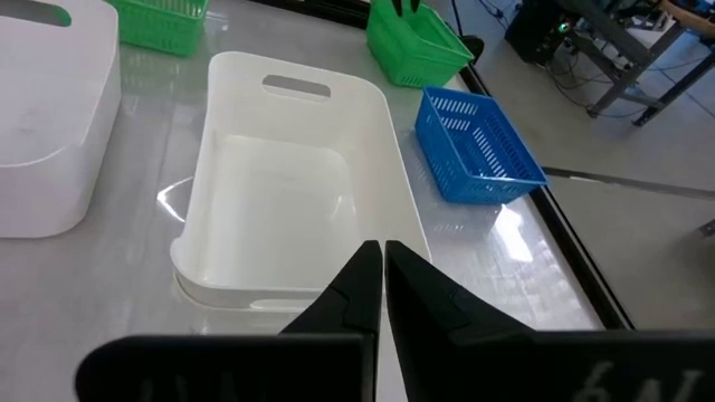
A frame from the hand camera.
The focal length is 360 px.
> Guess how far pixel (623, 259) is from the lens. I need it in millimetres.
1969 millimetres
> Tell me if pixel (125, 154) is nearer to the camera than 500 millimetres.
yes
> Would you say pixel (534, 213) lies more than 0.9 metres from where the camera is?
no
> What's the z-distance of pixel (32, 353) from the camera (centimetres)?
20.8 centimetres
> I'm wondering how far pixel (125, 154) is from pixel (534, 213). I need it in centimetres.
44.5 centimetres
